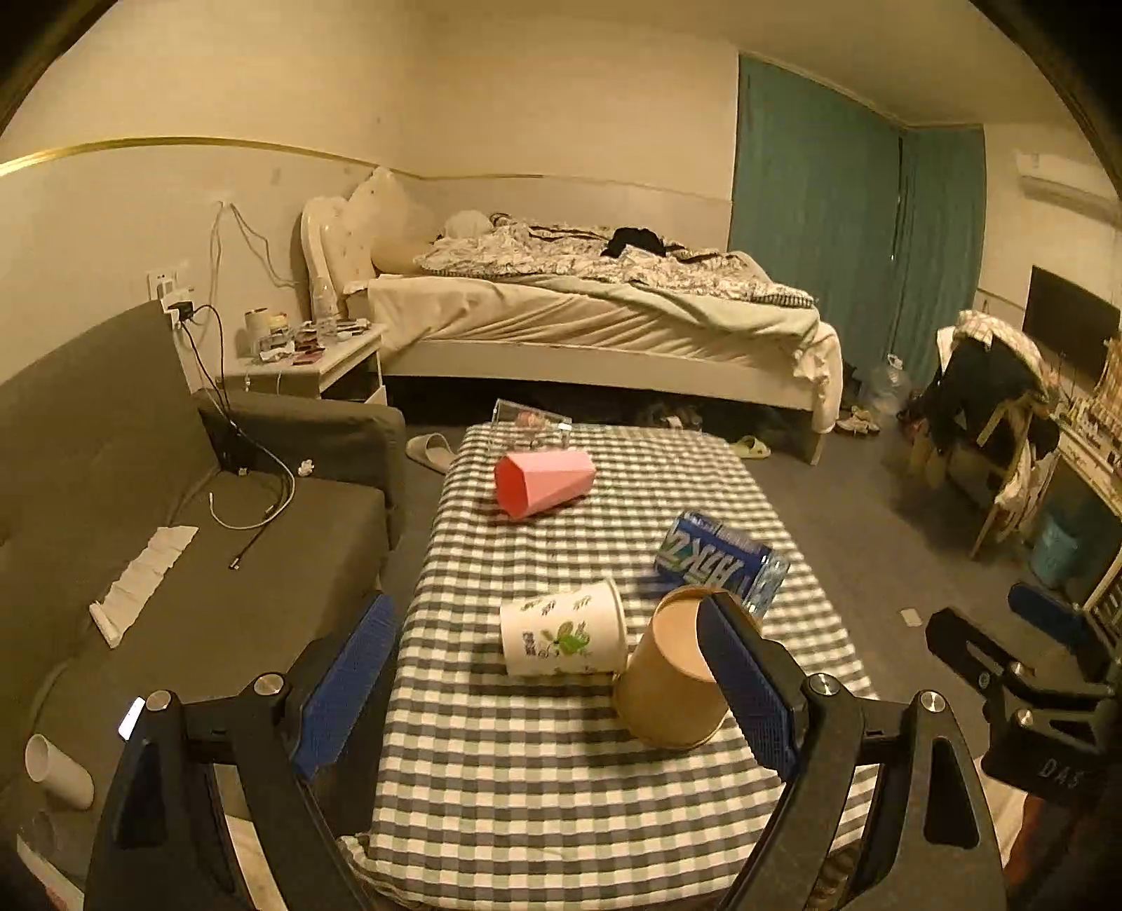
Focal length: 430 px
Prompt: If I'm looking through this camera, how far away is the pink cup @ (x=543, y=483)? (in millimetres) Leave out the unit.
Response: 432

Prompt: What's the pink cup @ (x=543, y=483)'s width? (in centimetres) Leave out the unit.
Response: 6.1

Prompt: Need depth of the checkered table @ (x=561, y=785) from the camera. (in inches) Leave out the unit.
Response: 8.9

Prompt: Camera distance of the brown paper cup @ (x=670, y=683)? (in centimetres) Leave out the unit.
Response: 22.3

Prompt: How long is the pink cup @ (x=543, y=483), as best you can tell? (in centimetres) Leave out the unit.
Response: 10.6

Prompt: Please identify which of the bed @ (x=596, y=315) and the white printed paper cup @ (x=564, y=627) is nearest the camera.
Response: white printed paper cup

